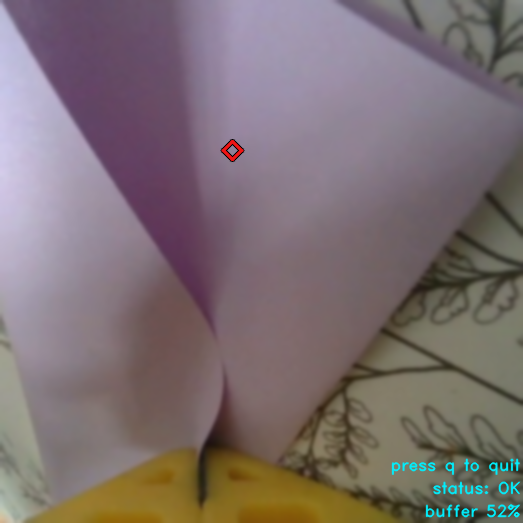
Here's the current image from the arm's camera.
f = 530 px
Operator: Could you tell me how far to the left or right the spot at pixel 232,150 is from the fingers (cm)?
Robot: 0.3 right
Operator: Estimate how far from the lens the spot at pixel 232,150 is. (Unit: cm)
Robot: 6.4
